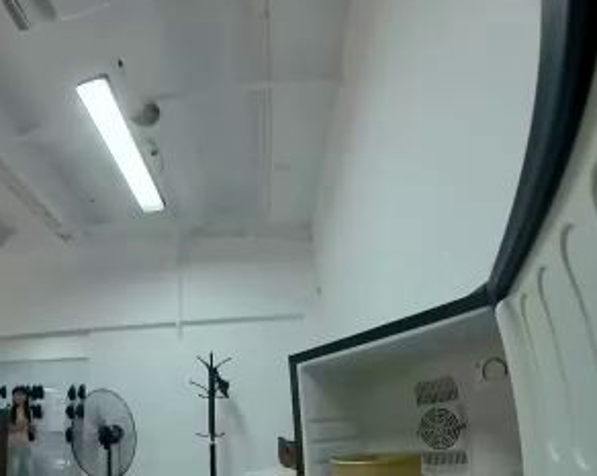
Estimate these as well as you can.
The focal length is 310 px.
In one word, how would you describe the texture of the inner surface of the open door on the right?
Ridged

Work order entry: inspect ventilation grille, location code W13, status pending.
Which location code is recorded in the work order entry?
The recorded location code is W13.

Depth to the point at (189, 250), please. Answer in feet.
10.9 ft

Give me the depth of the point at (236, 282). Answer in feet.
10.3 ft

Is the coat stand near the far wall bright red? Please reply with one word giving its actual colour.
Black

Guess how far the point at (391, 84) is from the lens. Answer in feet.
4.7 ft

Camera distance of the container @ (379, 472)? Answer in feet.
1.3 ft

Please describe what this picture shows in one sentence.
The picture shows a tilted, upward view of a white room with a lit ceiling lamp, a fan and a coat stand in the background, and an open appliance holding a gold-coloured object in the foreground.

